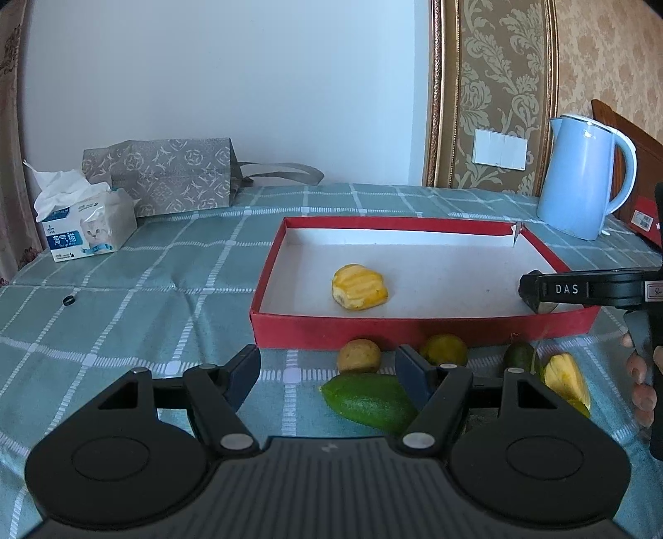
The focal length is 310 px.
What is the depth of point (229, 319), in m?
0.253
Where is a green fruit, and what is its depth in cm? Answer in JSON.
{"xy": [371, 399], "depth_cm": 15.9}
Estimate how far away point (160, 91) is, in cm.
61.0
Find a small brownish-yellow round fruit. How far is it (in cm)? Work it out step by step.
Location: (360, 356)
Endpoints: (337, 355), (380, 355)
Size in the image = 380 - 337 = 43 px
Physical size ~ 2.8 cm
Depth = focal length * physical size / size in the image = 310 * 2.8 / 43 = 20.2 cm
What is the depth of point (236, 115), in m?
0.670
